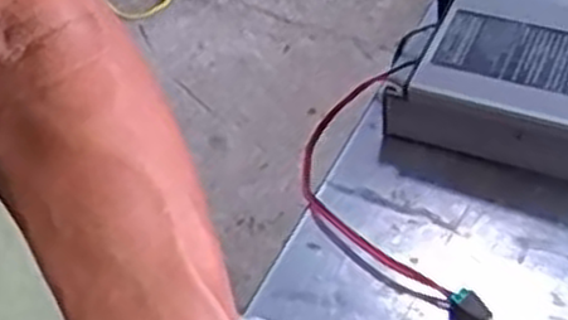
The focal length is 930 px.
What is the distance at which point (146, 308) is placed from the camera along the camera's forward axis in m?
0.327

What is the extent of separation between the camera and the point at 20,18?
0.330m

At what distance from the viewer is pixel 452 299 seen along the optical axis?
49.5 centimetres

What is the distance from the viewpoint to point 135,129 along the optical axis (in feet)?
1.123

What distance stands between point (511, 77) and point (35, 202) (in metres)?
0.308

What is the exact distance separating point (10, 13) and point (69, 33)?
0.069 feet

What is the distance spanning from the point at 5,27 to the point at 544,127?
0.311 m

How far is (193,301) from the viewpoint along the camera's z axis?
329 millimetres

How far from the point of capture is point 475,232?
1.735 feet

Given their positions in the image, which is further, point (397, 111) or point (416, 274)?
point (397, 111)

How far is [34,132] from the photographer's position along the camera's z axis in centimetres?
33.9

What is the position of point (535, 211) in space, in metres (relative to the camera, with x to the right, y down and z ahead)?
(0.149, 0.030, 0.536)

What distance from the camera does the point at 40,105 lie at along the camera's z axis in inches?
13.33

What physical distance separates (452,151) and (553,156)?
63 mm

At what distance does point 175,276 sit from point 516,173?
28.7cm

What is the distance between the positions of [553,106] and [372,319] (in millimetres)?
160

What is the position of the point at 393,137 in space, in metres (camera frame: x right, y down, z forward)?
(0.069, -0.014, 0.581)

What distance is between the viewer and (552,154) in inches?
20.98

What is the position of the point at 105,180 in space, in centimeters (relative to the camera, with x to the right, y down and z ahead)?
(-6.2, 0.7, 33.2)
